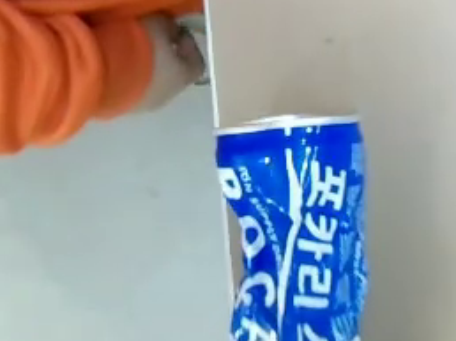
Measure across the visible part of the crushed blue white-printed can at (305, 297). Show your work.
True size ≈ 4.8 cm
Edges: (234, 299), (365, 297)
Size in the image = √((365 - 234)² + (299 - 297)²) = 131 px
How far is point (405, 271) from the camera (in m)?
0.245
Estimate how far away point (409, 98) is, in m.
0.231
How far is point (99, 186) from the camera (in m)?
1.228
